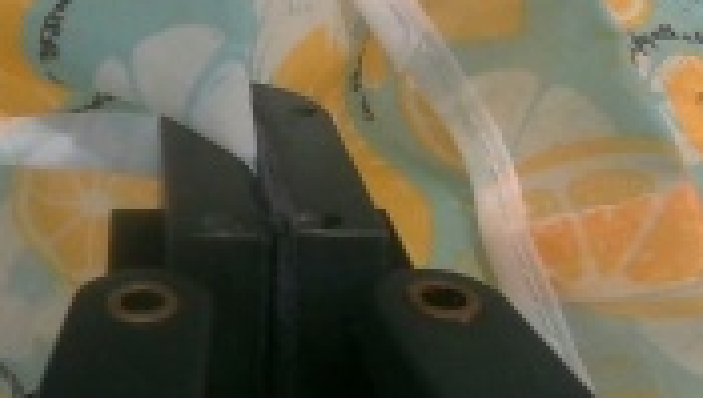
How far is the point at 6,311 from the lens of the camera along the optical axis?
0.21 m

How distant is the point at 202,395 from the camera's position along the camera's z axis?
63 mm

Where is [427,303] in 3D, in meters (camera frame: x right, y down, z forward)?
(0.006, 0.008, 0.076)

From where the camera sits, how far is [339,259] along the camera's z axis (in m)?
0.08

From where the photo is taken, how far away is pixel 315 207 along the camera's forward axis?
84mm

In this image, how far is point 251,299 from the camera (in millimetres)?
83

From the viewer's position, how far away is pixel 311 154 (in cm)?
9.3

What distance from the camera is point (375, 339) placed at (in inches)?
2.91

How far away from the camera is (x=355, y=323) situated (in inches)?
3.09

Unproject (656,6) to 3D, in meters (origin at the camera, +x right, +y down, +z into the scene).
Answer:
(0.088, -0.058, 0.278)

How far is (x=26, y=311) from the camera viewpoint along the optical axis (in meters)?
0.21

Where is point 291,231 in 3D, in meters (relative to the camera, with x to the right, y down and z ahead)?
(-0.006, 0.003, 0.080)
